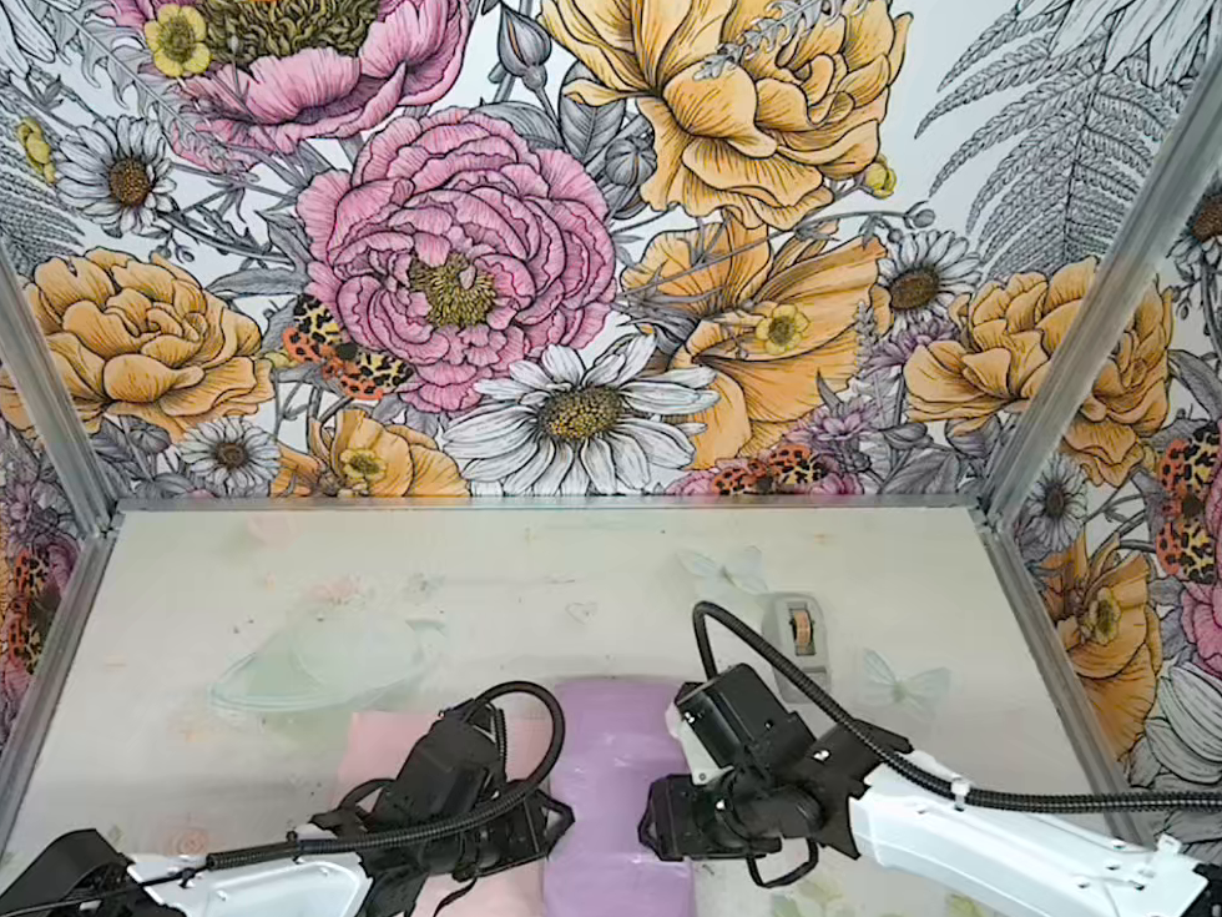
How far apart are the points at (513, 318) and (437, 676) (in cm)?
42.1
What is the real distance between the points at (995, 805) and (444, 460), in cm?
84.4
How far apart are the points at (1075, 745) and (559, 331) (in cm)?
73.9
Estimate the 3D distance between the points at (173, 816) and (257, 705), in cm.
14.8
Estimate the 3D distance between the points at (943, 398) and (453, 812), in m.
0.84
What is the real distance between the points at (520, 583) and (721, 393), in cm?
34.0
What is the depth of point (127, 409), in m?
1.18
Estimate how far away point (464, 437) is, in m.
1.20
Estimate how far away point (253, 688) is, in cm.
106.2
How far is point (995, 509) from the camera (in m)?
1.28
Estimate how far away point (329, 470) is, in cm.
125.8
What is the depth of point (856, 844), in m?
0.60
